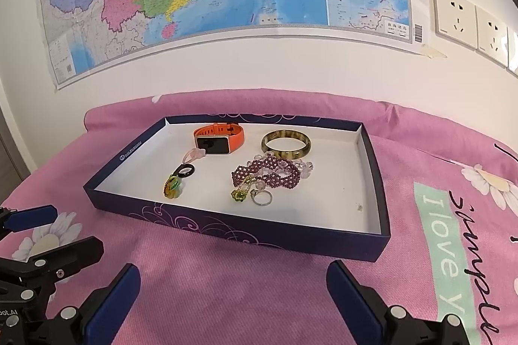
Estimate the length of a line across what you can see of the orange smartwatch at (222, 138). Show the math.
Real span ≈ 6.2 cm
Edges: (194, 138), (244, 138)
Span in the image = 244 − 194 = 50 px
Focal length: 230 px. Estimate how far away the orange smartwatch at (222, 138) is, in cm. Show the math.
Depth = focal length × real span ÷ span in the image = 230 × 6.2 ÷ 50 = 28.5 cm
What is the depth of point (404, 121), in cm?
26.6
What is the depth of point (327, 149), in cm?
26.3
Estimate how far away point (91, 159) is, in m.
0.351
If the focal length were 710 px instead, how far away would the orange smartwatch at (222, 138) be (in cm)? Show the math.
Depth = focal length × real span ÷ span in the image = 710 × 6.2 ÷ 50 = 88.0 cm
